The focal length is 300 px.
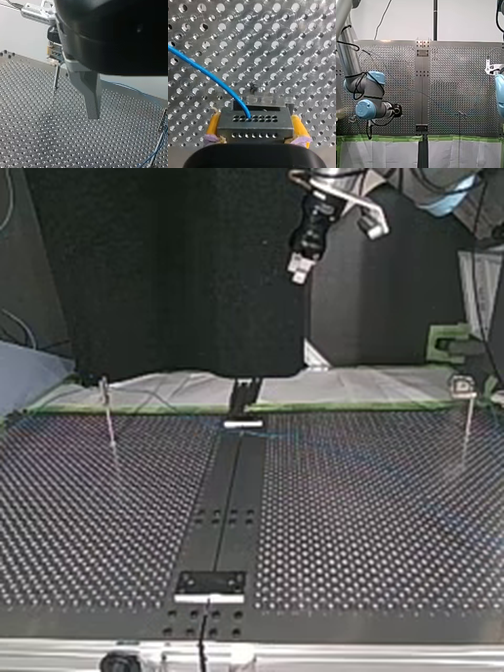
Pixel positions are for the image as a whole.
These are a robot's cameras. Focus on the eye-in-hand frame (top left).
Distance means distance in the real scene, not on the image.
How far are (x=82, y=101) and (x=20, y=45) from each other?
0.82 m

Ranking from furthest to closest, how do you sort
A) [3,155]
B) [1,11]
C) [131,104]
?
[1,11]
[131,104]
[3,155]

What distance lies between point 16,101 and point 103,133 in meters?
0.26

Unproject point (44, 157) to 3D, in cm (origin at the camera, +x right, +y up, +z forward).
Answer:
(-8.8, -16.7, 68.2)

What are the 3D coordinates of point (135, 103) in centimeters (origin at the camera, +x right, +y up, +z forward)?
(17.3, -6.4, 99.6)

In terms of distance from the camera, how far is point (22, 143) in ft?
2.35

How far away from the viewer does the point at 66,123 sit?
2.680 ft

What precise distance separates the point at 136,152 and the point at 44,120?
258 millimetres

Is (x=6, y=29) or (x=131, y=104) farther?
(x=6, y=29)

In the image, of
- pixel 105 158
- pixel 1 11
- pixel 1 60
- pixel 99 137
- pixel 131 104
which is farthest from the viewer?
pixel 1 11

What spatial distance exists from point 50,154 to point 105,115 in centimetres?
24.7

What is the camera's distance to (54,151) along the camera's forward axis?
0.70 m

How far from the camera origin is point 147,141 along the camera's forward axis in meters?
0.81

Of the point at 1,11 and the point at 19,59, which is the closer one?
the point at 19,59

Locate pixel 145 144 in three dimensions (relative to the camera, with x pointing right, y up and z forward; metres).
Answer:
(0.166, -0.165, 0.795)

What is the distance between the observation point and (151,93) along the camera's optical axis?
1553 mm

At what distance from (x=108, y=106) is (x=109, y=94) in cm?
8.8

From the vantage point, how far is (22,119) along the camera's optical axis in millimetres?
797

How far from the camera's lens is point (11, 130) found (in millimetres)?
750

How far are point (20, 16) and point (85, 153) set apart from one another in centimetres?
105.2

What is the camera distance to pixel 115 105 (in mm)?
952

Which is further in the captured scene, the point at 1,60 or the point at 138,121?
the point at 1,60

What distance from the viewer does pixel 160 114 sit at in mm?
961
